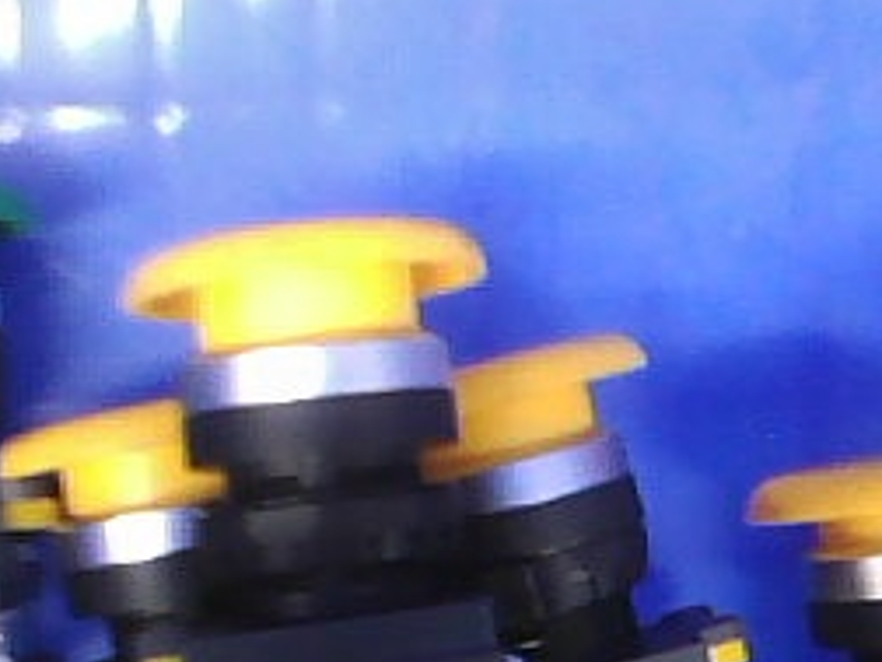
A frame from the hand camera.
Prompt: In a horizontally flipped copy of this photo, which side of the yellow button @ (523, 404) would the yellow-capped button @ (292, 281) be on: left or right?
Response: right

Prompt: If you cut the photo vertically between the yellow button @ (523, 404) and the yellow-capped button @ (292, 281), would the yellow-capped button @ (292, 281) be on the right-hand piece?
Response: no

